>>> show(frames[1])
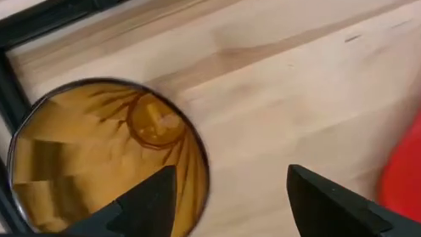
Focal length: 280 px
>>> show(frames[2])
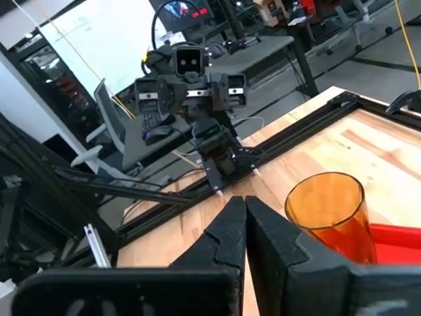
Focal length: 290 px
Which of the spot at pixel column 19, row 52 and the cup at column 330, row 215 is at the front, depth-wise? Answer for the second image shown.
cup at column 330, row 215
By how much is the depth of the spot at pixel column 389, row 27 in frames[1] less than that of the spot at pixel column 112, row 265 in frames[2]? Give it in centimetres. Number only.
45.5
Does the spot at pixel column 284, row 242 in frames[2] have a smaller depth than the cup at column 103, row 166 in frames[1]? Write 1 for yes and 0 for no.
1
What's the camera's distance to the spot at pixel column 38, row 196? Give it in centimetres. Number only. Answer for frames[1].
28.0
